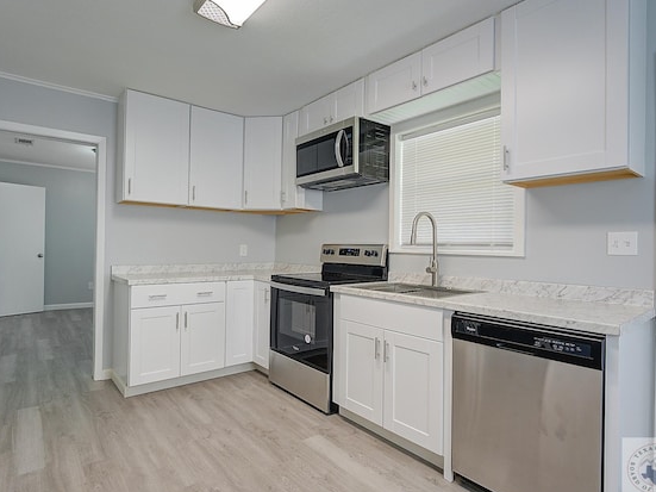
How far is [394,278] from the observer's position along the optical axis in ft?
9.54

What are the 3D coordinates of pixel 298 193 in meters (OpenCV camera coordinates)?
(-0.27, -0.46, 3.46)

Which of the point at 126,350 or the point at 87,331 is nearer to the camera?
the point at 126,350

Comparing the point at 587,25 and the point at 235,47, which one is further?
the point at 235,47

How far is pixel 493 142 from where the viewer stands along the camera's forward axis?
7.93ft

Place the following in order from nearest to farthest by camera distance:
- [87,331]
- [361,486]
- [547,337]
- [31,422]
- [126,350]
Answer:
[547,337]
[361,486]
[31,422]
[126,350]
[87,331]

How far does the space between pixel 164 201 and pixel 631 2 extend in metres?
3.12

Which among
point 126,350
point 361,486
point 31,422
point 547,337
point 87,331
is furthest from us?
point 87,331

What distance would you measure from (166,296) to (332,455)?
166 centimetres

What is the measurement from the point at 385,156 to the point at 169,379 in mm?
2368

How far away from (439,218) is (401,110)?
77cm

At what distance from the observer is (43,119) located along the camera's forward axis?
296 centimetres

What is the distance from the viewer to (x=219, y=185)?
3.56 m

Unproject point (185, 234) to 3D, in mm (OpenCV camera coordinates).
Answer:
(-1356, -113, 3663)

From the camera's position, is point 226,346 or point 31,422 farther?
point 226,346

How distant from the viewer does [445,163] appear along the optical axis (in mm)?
2680

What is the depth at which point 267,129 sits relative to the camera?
145 inches

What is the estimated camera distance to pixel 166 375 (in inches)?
116

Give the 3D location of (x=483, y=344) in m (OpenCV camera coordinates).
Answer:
(0.69, 0.44, 1.78)

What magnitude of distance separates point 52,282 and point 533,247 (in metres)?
6.94

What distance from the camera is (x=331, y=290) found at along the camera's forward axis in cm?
260

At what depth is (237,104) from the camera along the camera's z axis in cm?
340

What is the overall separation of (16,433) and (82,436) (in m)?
0.41
